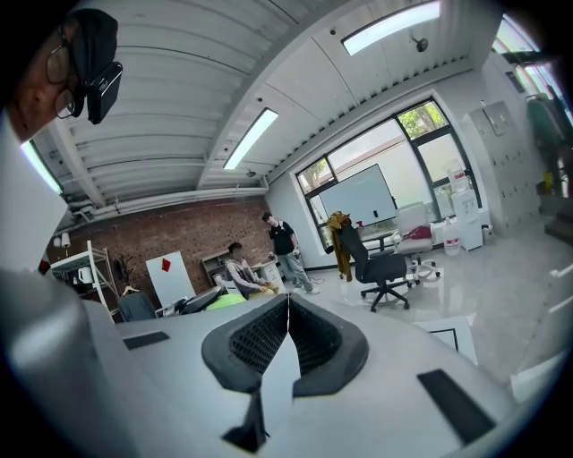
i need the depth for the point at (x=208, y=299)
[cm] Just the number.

22.3

